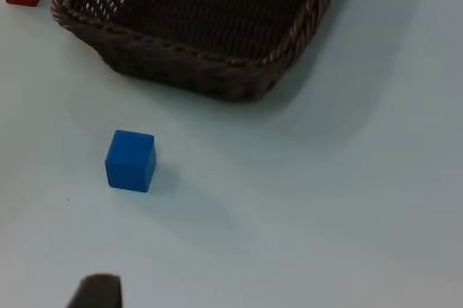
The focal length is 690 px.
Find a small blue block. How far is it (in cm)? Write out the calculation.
Location: (131, 161)
Opposite edges: (126, 188), (135, 132)
Apparent size = sqrt((135 - 126)^2 + (188 - 132)^2) = 57 px
Physical size ≈ 3.9 cm
Distance = focal length * physical size / apparent size = 690 * 3.9 / 57 = 47.2 cm
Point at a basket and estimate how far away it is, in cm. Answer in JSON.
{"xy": [176, 16], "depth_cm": 58.2}
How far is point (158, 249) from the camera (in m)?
0.449
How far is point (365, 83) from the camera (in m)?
0.541
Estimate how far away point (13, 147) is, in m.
0.512
